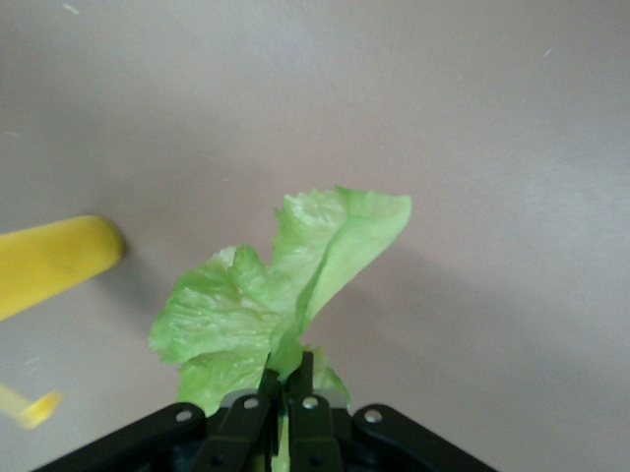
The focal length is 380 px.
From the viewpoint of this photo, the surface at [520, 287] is 28.6 centimetres away.
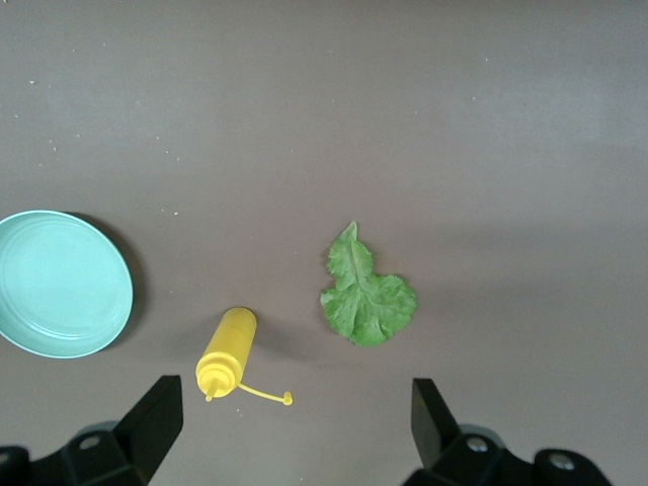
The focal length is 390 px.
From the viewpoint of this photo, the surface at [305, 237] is 51.6 centimetres away.
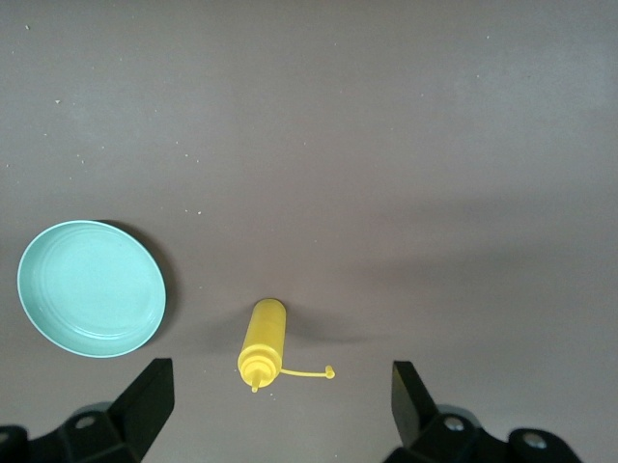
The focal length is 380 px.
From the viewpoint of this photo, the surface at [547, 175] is 49.6 centimetres away.
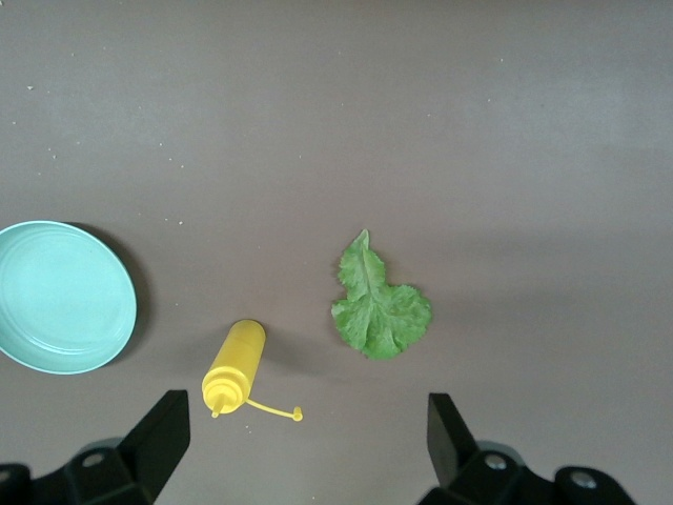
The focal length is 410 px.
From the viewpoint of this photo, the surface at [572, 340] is 55.2 centimetres away.
